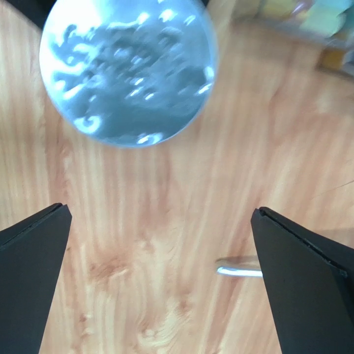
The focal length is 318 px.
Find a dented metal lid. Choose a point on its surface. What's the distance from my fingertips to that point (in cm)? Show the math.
Where the fingertips would meet: pixel (159, 212), depth ≈ 14.9 cm
Dented metal lid: pixel (127, 70), depth ≈ 15.3 cm
Ahead = object depth − fingertip depth = 15.3 − 14.9 = 0.4 cm
Right of the fingertips ≈ -1.5 cm
Down from the fingertips ≈ -6.9 cm
Total distance = √(ahead² + right² + down²) = √(0.4² + (-1.5)² + (-6.9)²) = 7.1 cm
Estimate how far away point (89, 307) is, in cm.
36.8
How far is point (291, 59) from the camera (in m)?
0.255
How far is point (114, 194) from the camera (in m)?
0.300
